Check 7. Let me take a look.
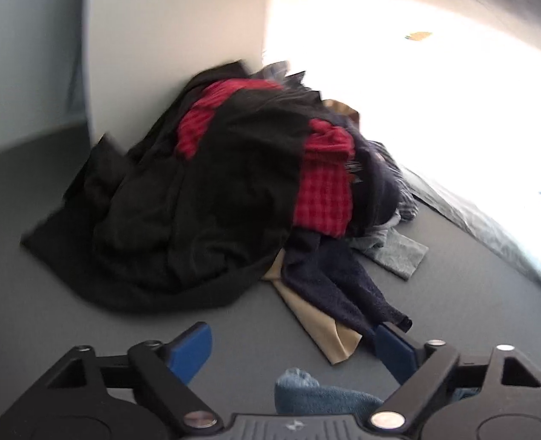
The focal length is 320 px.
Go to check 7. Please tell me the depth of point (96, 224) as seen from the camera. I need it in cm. 33.2
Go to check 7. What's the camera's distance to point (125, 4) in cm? 35.2
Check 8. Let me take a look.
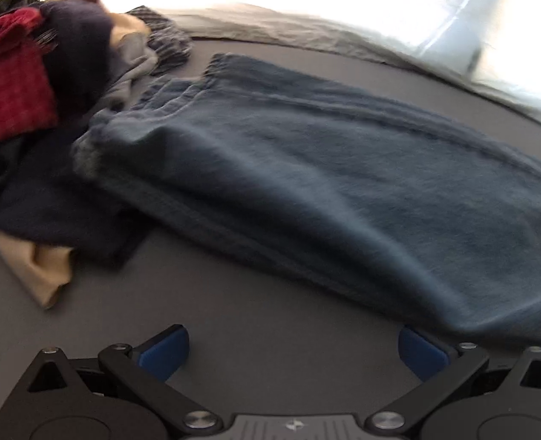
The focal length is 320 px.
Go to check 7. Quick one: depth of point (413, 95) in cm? 55.6
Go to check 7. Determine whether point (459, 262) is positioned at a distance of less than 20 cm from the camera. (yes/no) No.
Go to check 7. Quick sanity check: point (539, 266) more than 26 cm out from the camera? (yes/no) Yes.
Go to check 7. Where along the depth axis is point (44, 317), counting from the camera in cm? 27.2
